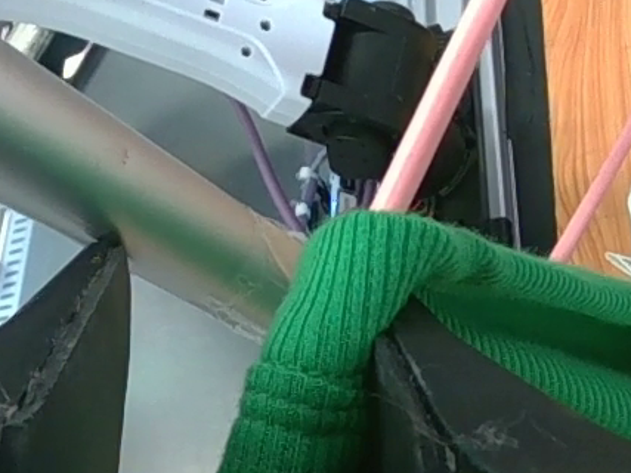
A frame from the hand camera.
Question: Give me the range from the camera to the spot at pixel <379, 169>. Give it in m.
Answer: 0.545 meters

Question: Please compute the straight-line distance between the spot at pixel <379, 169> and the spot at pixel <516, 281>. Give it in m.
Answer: 0.409 meters

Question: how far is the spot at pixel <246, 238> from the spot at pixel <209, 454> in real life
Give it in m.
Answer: 0.521 meters

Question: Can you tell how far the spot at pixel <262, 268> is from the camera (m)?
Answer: 0.170 meters

